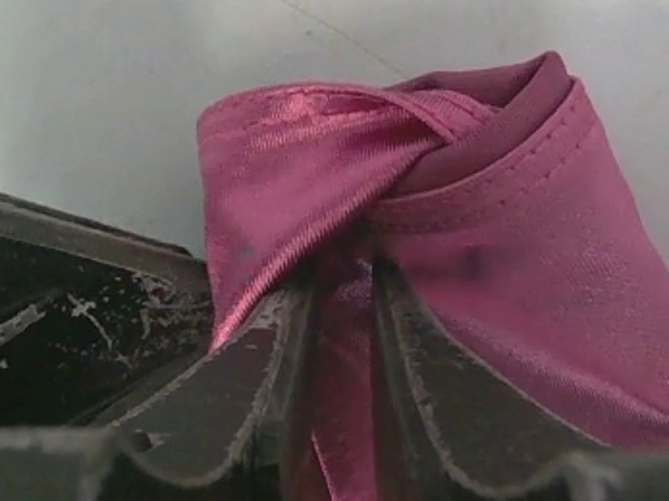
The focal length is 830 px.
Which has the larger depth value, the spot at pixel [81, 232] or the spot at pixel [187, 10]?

the spot at pixel [187, 10]

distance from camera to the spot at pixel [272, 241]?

0.129 meters

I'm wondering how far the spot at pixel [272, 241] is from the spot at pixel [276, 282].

0.006 meters

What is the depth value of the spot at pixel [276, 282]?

0.130 meters

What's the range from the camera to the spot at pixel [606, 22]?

0.142 meters

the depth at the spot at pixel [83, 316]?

0.130 meters

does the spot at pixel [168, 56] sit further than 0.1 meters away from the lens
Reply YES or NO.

YES

